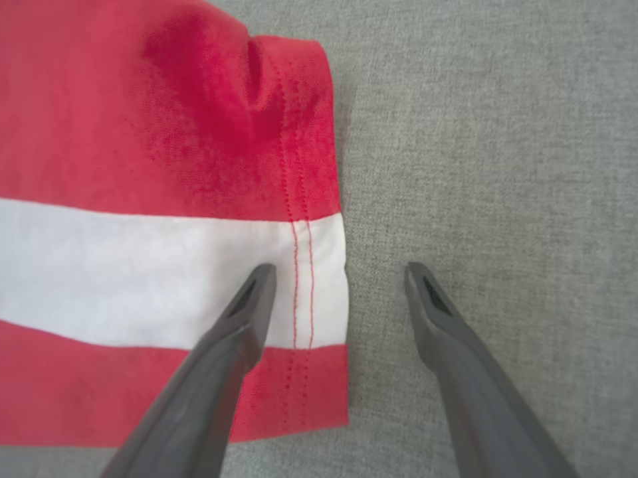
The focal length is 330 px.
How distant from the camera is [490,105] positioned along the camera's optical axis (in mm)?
98

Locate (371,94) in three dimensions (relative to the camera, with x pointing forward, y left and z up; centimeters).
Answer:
(11.8, -1.9, 5.3)

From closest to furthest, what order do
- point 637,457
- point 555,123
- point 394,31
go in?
point 637,457
point 555,123
point 394,31

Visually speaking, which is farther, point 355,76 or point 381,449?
point 355,76

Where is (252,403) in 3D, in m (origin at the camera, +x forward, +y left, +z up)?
(0.101, 0.020, -0.050)

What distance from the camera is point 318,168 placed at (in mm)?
112

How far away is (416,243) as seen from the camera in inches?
3.82

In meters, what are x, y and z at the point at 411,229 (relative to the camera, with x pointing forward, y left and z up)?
(0.099, -0.029, 0.003)

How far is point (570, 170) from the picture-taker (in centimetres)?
8.4

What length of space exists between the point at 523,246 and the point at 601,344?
3.0 centimetres

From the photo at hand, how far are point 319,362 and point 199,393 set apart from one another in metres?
0.04

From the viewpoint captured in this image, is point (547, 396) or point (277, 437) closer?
point (547, 396)

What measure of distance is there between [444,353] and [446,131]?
7.0 centimetres

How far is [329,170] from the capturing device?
0.11 m

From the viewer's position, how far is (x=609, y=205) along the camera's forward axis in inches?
3.07

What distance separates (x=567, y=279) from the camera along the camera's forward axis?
0.257ft

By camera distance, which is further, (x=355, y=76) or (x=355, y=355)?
(x=355, y=76)

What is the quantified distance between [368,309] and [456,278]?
0.03 meters

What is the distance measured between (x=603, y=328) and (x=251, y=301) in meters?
0.09

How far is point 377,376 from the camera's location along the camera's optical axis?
9.3cm

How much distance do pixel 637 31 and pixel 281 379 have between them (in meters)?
0.15

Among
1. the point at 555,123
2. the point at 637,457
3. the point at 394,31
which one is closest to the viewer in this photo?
the point at 637,457

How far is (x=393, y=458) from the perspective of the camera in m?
0.09
